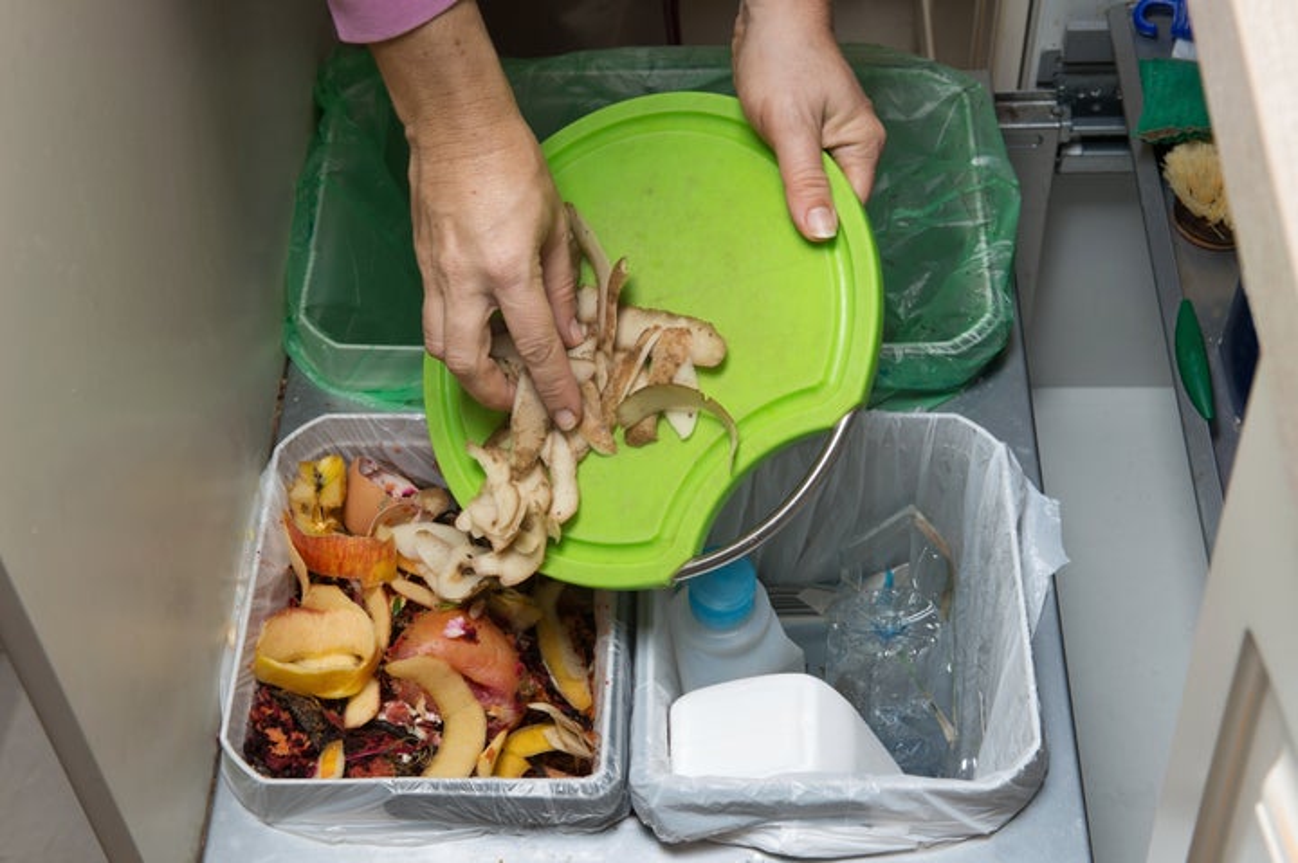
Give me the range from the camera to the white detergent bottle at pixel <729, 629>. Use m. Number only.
1.44
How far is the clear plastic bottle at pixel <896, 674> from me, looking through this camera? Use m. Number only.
1.53
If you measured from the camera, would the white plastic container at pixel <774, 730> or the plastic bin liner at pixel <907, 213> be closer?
white plastic container
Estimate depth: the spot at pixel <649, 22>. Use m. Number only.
1.81
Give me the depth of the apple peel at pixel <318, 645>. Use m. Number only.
1.40
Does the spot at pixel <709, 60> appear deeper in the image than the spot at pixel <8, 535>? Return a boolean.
True
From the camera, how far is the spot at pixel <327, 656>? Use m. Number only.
1.40
